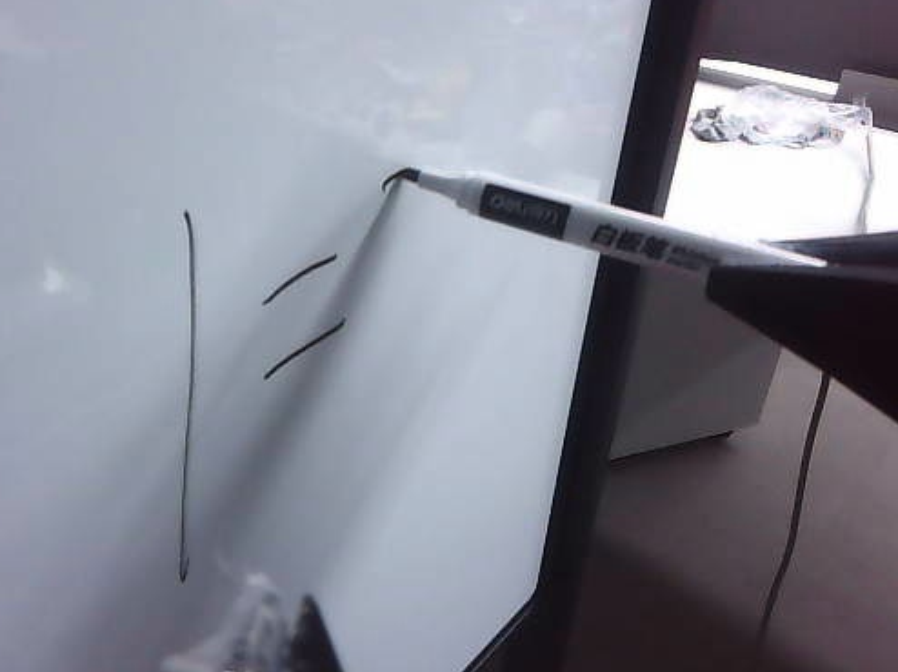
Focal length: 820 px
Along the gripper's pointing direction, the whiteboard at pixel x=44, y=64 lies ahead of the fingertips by 11.2 cm.
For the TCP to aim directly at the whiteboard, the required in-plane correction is 5.9 cm to the left and 3.8 cm up.
